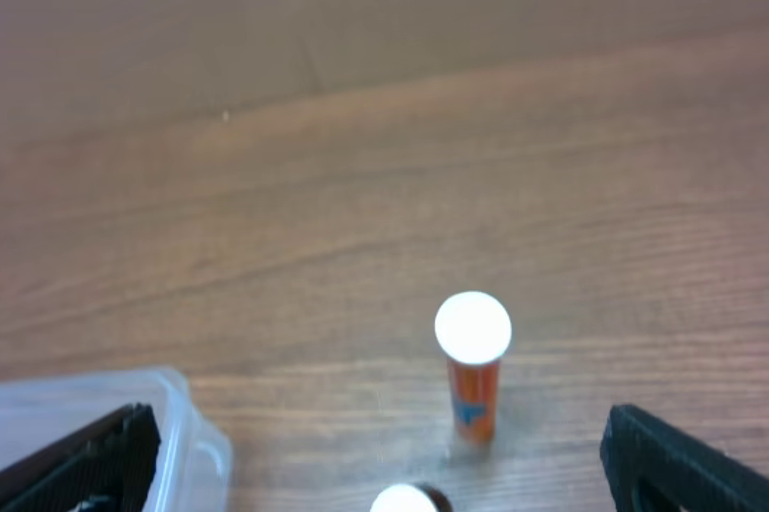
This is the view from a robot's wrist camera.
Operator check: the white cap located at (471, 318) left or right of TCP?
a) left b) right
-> b)
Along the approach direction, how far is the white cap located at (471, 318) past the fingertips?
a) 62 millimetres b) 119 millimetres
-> b)
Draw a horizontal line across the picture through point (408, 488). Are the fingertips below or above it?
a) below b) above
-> b)
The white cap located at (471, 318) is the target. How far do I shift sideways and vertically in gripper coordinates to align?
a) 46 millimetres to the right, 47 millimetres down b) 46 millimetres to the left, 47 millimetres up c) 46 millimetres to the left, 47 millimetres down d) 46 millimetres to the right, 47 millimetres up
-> a)
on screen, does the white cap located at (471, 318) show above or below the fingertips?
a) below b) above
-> b)
